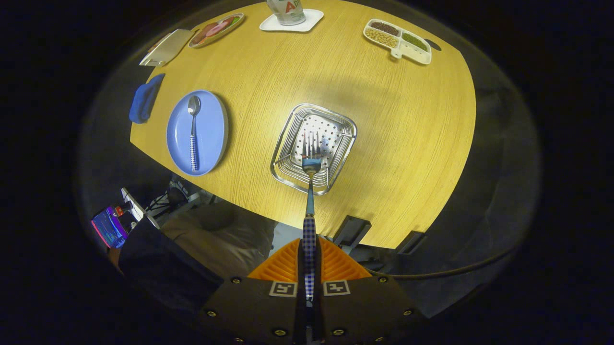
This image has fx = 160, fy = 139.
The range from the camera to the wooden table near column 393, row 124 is 0.23 meters.
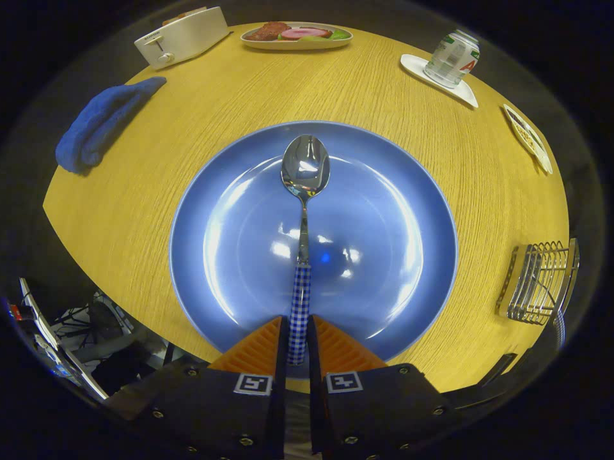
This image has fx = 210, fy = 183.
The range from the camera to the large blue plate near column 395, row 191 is 0.15 meters.
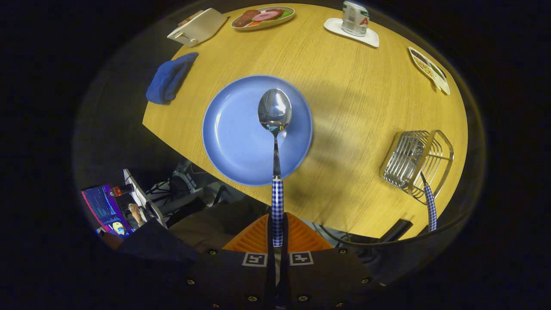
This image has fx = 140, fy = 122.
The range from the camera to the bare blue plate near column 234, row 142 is 0.25 meters.
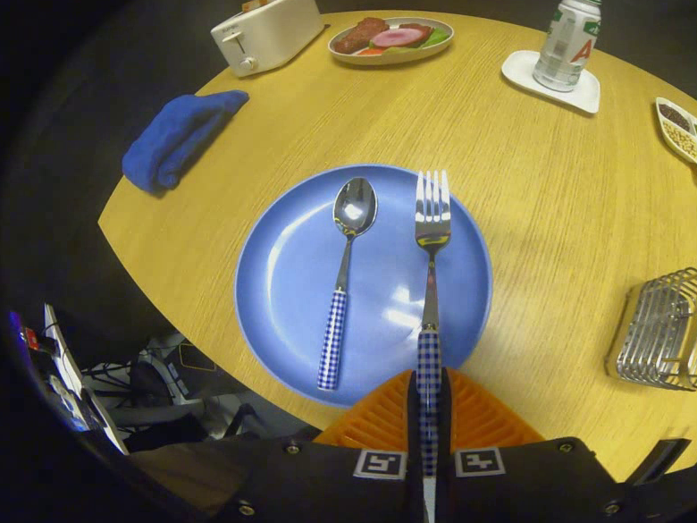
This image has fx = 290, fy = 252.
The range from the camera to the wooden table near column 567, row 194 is 0.21 meters.
